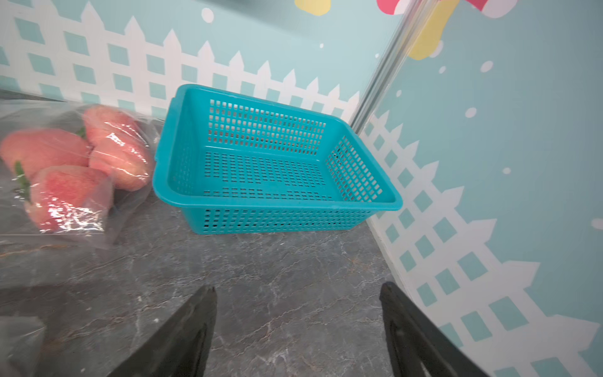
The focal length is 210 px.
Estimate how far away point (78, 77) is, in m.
0.411
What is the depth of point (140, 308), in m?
0.225
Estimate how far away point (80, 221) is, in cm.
21.7
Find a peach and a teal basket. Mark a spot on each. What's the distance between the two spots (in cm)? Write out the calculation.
Peach: pixel (70, 203), depth ≈ 21.9 cm
Teal basket: pixel (262, 165), depth ≈ 45.7 cm
Offset in the image plane ≈ 17.1 cm
Depth offset = 45.7 − 21.9 = 23.8 cm
Total distance = √(offset in the image plane² + depth offset²) = √(17.1² + 23.8²) = 29.3 cm
